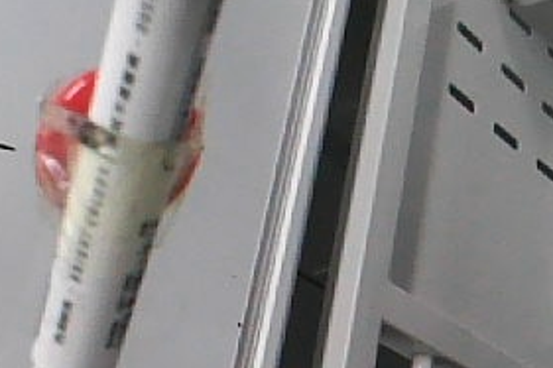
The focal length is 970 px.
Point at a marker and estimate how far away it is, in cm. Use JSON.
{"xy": [164, 12], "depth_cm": 12.9}
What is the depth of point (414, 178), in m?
0.472
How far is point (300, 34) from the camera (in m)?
0.428
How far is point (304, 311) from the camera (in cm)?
40.5
